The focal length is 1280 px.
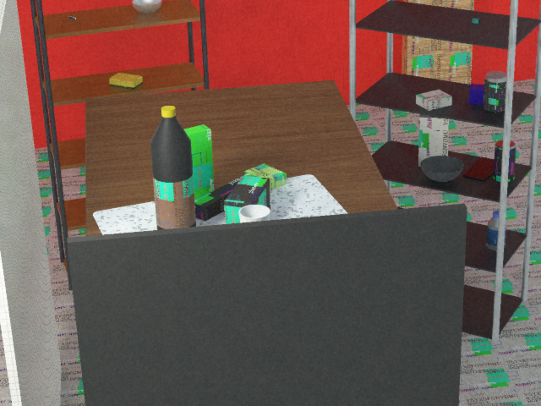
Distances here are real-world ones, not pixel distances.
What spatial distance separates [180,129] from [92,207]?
39.5 centimetres

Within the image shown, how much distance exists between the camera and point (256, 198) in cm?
287.0

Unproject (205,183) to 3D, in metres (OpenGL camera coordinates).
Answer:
(-0.153, 0.045, -3.016)

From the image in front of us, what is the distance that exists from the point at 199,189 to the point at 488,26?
1287mm

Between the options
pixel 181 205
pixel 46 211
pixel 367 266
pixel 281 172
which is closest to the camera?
pixel 367 266

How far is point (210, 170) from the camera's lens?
300.9 centimetres

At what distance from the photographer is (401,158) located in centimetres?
420.8

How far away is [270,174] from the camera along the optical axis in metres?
3.09

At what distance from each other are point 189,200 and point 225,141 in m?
0.57

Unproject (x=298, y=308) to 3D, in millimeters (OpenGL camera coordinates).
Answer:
(54, -201, -2436)

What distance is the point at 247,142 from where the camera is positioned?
3342 mm

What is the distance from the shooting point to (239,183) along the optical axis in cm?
293.1

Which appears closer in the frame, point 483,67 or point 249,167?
point 249,167

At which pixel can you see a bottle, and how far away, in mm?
[172,173], 2759 mm

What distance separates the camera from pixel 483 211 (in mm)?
4949

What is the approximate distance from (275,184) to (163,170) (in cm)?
40.6

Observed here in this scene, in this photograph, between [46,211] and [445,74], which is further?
[445,74]

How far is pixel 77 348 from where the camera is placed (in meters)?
4.15
